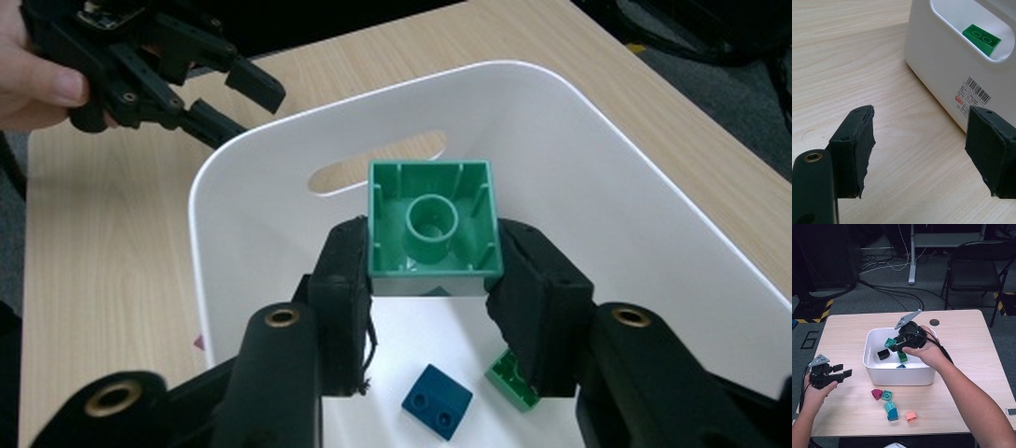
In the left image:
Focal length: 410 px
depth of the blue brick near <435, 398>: 9.0 inches
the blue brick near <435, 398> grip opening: 1.3 inches
